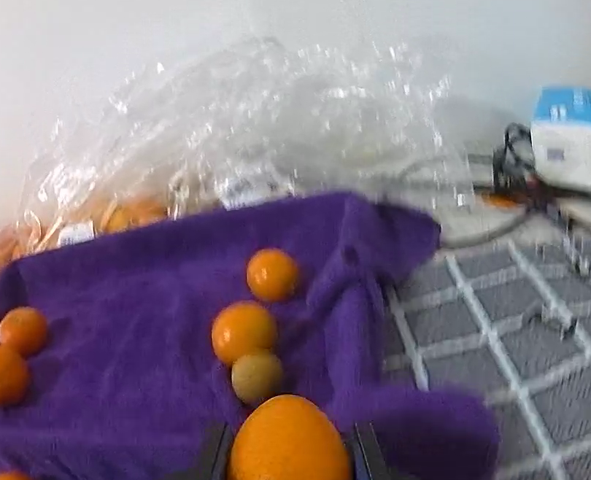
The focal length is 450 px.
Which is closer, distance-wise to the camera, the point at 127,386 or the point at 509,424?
the point at 509,424

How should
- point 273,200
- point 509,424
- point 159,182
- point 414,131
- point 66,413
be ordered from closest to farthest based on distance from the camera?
point 509,424
point 66,413
point 273,200
point 414,131
point 159,182

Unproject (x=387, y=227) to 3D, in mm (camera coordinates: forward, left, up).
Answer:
(306, -63, 9)

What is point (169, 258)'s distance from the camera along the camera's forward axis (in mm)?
346

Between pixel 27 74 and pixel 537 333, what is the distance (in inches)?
21.22

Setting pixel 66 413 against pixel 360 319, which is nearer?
pixel 360 319

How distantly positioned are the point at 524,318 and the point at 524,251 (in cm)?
6.4

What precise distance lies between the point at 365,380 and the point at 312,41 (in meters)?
0.366

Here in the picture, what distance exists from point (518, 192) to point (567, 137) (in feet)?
0.216

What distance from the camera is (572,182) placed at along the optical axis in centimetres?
32.5

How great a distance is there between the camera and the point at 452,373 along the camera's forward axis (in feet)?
0.665

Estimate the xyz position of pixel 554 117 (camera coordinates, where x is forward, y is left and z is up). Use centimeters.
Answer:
(32.3, -21.3, 11.1)

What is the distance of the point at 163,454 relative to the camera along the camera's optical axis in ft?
0.530

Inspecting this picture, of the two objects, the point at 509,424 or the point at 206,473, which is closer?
the point at 206,473

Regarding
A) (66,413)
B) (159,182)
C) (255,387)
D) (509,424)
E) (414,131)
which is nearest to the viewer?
(509,424)

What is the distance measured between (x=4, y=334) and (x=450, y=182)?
372 millimetres

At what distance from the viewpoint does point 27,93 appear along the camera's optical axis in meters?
0.436

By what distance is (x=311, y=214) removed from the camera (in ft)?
1.043

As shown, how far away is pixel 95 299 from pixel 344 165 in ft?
0.781

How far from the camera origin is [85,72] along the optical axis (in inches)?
17.04

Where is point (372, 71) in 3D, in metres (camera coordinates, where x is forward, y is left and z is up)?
(0.355, -0.063, 0.143)

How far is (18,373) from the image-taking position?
0.801ft

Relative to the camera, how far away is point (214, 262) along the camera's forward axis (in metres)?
0.334
